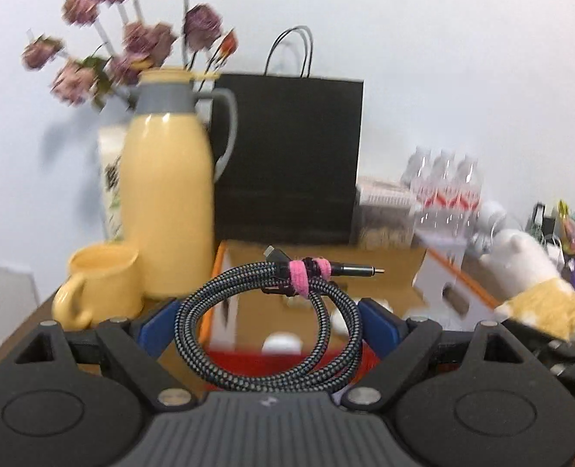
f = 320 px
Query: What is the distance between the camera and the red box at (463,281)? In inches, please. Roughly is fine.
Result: Approximately 15 inches.
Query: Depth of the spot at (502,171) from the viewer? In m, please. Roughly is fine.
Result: Depth: 0.65 meters.
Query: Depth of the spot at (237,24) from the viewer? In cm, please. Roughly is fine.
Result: I'd say 53 centimeters.
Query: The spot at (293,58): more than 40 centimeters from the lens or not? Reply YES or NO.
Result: YES.
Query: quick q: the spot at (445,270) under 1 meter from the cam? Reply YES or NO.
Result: YES.
